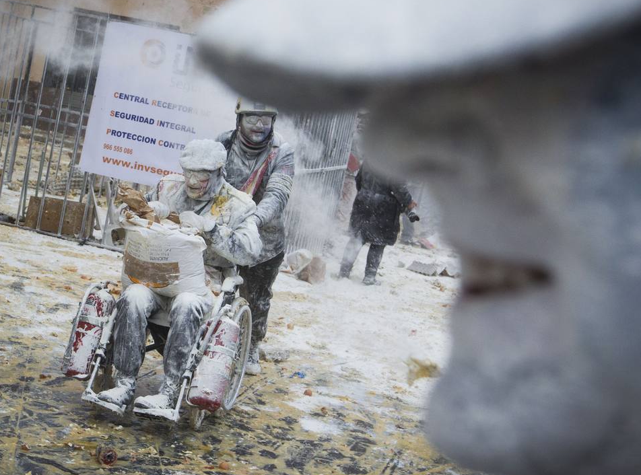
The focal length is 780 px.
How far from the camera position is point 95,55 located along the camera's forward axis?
14348 millimetres

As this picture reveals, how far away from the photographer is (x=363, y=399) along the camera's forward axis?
6.34m

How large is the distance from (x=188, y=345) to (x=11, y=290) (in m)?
3.38

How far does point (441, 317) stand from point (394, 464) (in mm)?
5564

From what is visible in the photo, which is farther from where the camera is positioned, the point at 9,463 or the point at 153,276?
the point at 153,276

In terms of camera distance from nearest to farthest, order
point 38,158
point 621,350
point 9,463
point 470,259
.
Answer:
point 621,350, point 470,259, point 9,463, point 38,158

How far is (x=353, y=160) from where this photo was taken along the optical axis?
14560mm

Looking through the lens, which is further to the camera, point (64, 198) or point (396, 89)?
point (64, 198)

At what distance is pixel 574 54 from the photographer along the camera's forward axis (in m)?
0.58

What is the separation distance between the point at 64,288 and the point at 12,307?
1.02 metres

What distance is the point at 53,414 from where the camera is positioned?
475 centimetres

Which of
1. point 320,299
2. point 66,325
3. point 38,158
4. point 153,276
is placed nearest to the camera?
point 153,276

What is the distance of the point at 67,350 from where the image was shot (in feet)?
15.4

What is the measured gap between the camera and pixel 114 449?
4.41 m

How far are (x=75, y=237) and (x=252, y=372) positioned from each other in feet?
15.9

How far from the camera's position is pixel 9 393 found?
193 inches

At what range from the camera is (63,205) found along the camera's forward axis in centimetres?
1012

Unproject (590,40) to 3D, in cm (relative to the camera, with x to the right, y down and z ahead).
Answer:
(19, -14, 55)

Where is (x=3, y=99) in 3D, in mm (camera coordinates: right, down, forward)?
(-4105, -1784, 9998)

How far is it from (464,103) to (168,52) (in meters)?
8.65

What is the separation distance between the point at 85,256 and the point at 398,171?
925 cm

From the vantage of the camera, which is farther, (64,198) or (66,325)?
(64,198)

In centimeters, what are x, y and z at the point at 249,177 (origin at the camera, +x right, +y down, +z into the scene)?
(-52, -44, 566)
